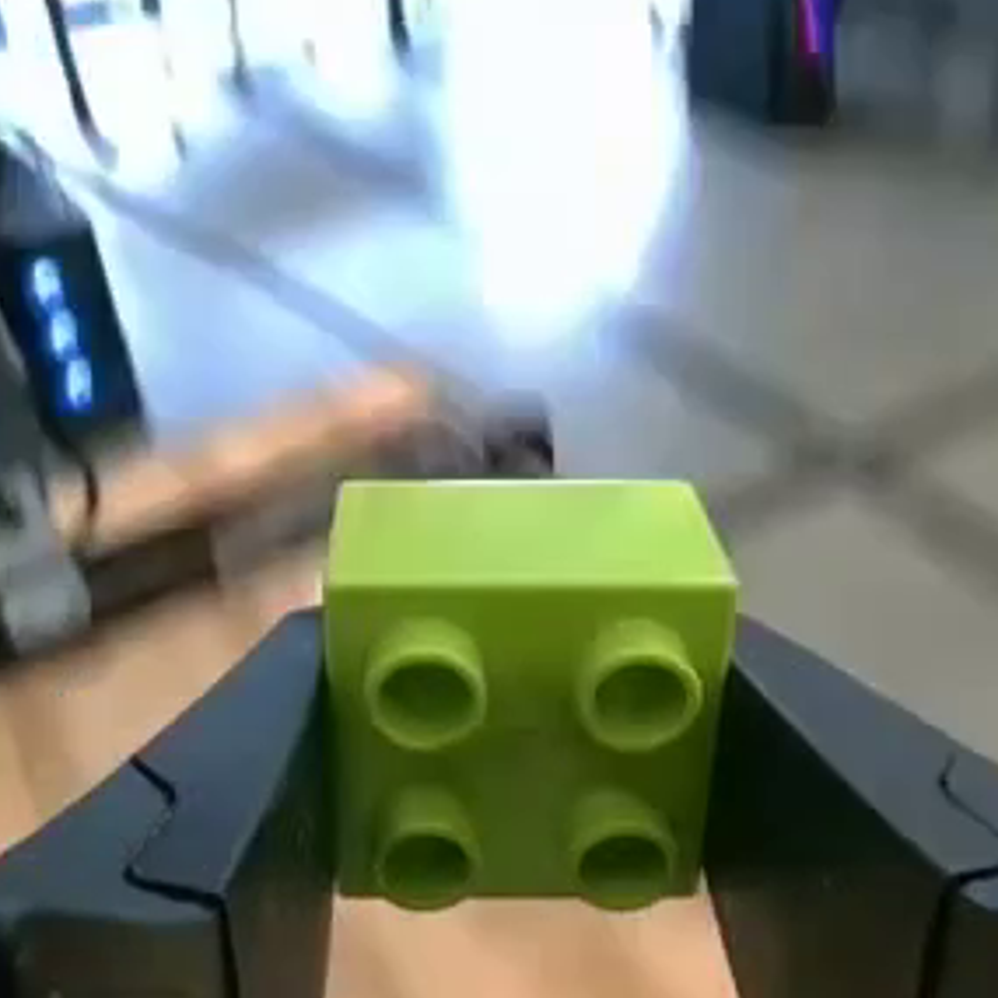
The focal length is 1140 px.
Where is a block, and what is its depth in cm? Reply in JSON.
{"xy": [534, 597], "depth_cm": 8.9}
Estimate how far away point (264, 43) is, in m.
4.815
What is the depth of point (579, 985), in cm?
51.4
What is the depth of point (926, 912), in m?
0.061
